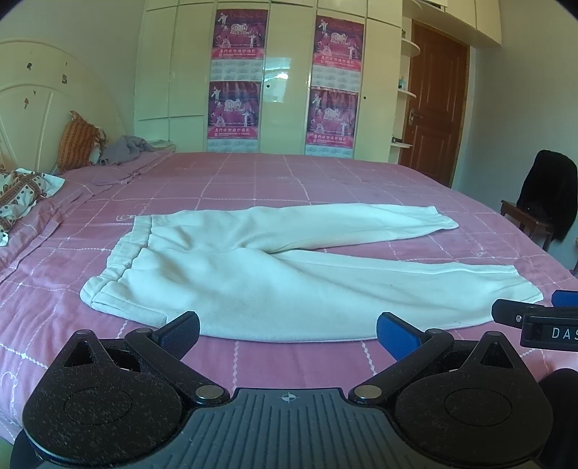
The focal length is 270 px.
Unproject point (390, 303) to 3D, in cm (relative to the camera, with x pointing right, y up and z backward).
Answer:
(14.7, -7.7, -36.9)

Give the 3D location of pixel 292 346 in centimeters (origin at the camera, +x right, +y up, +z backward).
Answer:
(0.5, -11.1, -30.4)

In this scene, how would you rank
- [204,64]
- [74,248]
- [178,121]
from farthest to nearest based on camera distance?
[178,121], [204,64], [74,248]

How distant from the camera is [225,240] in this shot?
51.5 cm

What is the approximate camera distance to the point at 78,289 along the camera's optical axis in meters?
0.34

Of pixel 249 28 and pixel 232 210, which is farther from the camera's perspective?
pixel 249 28

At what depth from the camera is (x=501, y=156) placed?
1.99 m

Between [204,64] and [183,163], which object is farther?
[204,64]

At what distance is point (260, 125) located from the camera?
187.3 cm

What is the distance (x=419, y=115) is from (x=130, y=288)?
2959mm

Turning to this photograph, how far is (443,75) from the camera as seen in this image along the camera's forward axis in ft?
6.97

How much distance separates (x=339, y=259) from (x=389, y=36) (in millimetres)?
2172

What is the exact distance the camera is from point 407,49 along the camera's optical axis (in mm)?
1782

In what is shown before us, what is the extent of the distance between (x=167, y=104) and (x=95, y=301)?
74.98 inches

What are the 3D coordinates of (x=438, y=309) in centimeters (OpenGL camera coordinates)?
(22.8, -8.9, -36.3)

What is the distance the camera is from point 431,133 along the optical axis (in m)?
2.46

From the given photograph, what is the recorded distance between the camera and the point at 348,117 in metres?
1.92

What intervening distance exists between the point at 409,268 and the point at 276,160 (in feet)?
3.14

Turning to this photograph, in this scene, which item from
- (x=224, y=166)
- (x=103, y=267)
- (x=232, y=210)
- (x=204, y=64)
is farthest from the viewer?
(x=204, y=64)

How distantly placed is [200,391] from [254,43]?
84.36 inches

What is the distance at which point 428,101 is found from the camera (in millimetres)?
2277

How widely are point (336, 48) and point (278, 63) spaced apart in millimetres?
459

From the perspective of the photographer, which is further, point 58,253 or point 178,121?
point 178,121
